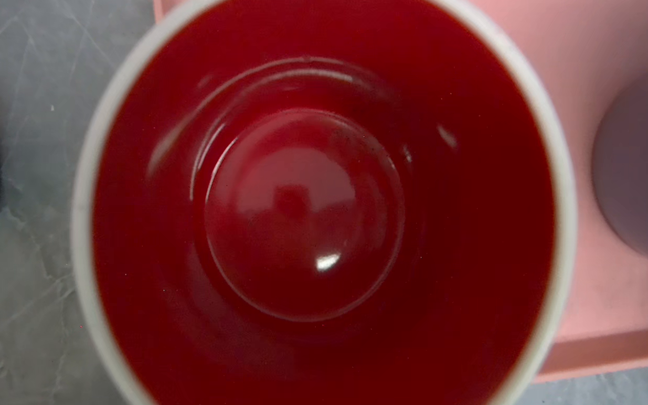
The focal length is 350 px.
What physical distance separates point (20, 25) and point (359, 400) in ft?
0.573

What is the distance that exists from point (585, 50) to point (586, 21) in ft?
0.036

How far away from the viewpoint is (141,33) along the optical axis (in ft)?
0.447

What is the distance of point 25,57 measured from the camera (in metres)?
0.131

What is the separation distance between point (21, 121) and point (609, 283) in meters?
0.244

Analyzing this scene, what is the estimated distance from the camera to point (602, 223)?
153 mm

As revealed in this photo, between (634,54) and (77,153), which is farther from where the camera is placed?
(634,54)

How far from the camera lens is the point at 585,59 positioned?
15.3 centimetres

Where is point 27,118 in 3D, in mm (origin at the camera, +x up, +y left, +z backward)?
(31, 118, -131)

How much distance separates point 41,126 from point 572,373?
0.223 metres

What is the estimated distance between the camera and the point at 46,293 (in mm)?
131

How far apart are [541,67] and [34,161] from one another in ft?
0.678

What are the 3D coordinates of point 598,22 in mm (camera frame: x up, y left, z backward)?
(69, -112, -154)

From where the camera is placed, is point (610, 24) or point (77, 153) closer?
point (77, 153)

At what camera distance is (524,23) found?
0.494 ft

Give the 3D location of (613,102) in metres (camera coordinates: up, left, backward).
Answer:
(0.038, -0.116, -0.152)

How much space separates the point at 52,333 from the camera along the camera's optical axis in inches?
5.18

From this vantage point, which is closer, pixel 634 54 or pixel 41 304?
pixel 41 304

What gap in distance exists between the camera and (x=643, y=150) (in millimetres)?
130

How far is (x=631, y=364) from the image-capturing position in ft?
0.466
